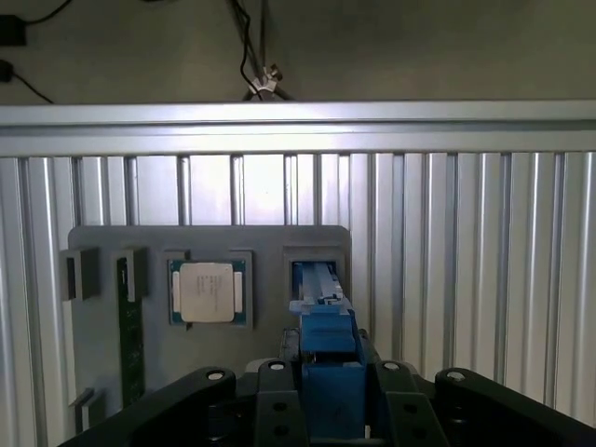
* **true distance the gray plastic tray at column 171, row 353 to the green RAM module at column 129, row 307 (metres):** 0.048
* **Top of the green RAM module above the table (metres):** 0.030
